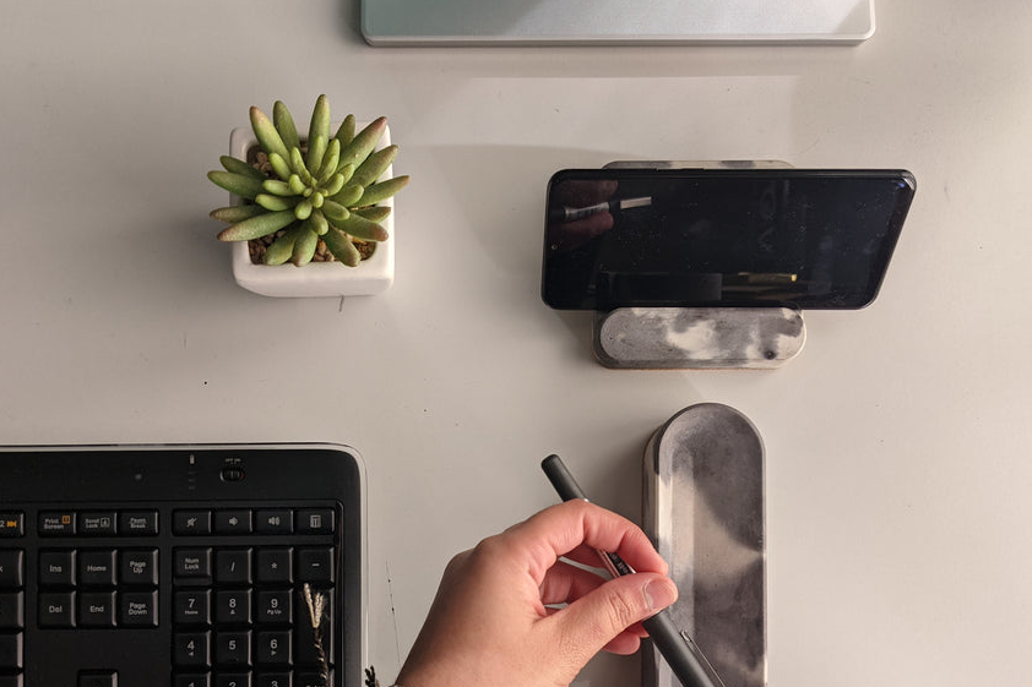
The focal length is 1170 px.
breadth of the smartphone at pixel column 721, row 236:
0.06 m
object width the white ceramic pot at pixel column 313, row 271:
0.08 m
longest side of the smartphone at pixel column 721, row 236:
0.16 m
